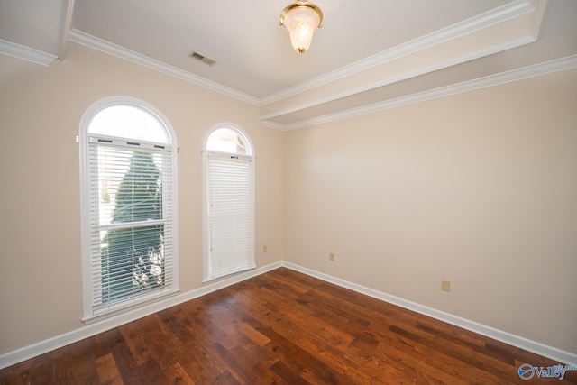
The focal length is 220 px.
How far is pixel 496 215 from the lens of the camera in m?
2.17

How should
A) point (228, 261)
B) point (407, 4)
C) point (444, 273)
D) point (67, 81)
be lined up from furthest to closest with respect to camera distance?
point (228, 261)
point (444, 273)
point (67, 81)
point (407, 4)

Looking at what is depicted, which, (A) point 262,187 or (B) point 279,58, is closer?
(B) point 279,58

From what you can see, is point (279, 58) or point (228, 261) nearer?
point (279, 58)

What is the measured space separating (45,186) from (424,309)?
3.97m

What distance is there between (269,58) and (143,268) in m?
2.69

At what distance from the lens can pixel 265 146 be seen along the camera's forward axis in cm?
374

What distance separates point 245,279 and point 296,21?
326 cm

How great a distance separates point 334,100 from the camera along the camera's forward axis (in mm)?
2744

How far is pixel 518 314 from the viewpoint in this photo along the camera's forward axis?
207 centimetres

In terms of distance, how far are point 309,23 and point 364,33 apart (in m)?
0.77

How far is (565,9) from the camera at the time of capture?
1383 millimetres

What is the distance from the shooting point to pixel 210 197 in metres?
3.04

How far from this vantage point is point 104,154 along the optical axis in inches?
86.7

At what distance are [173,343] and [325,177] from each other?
273cm

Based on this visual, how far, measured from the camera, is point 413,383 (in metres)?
1.66

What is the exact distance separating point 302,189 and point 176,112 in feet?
7.07

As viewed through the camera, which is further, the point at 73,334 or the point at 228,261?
the point at 228,261

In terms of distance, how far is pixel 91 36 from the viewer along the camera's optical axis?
204cm

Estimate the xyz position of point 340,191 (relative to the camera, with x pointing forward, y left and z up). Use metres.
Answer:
(3.32, -0.77, 0.01)

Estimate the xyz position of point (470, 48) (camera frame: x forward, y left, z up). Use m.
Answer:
(1.84, -1.50, 1.19)

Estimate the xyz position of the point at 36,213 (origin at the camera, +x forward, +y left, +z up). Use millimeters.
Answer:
(1891, 2140, -176)

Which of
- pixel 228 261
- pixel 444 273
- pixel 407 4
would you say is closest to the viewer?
pixel 407 4
